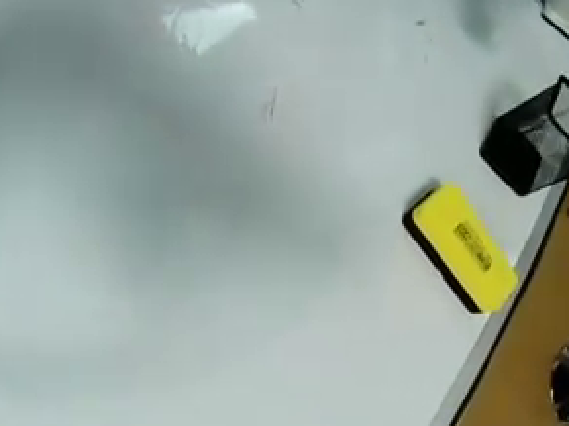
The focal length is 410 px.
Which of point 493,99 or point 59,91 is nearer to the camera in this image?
point 59,91

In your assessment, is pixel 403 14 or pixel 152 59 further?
pixel 403 14

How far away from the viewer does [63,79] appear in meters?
0.28

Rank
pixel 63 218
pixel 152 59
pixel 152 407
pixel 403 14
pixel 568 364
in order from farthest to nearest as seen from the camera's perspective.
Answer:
pixel 568 364
pixel 403 14
pixel 152 59
pixel 63 218
pixel 152 407

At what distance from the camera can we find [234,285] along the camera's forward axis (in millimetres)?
276

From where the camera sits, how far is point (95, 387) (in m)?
0.23

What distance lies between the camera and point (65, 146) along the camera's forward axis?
271 mm

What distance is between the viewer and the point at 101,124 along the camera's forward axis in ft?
0.93

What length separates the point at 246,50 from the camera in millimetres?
335

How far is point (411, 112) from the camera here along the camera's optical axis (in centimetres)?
36.5

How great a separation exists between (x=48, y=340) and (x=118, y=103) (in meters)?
0.17

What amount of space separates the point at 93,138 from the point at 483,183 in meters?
0.35

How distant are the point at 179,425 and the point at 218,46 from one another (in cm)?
28.5

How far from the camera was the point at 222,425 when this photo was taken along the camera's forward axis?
9.57 inches

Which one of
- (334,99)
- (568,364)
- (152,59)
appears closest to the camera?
(152,59)

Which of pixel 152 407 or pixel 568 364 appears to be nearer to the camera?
pixel 152 407

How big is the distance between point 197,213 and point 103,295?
8.5cm

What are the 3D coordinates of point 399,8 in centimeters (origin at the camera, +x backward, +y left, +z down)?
(-40.9, -11.1, -23.1)

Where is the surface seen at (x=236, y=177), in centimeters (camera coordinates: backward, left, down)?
(-29.9, 3.5, -2.6)

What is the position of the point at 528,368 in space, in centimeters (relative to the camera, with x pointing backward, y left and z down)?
(-124.4, -88.1, 56.2)

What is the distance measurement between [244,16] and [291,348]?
0.922ft

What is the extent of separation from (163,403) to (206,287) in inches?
3.20

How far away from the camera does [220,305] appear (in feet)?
0.88
